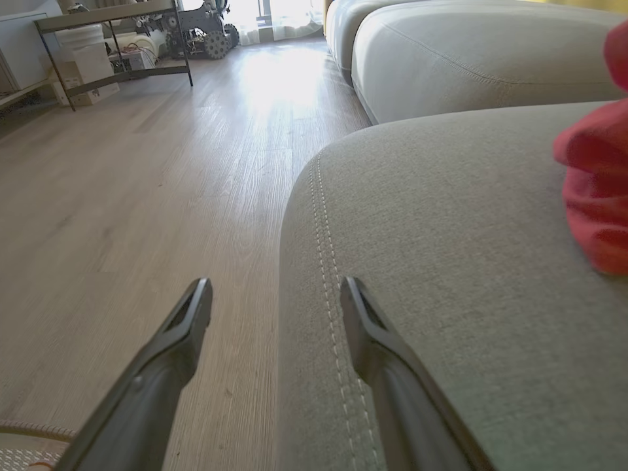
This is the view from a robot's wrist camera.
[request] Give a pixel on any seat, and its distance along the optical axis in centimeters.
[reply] (444,261), 15.9 cm
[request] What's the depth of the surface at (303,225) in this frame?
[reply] 23.5 cm.
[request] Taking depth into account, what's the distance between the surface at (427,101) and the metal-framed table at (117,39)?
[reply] 245.9 cm.
